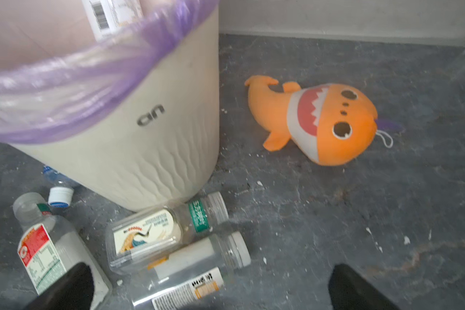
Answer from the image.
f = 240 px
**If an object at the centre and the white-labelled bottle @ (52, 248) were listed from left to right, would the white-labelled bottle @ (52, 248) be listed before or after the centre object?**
Before.

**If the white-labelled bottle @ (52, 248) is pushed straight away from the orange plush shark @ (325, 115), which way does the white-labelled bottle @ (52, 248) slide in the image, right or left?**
Left.

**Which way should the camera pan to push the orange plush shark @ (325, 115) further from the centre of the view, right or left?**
Left.

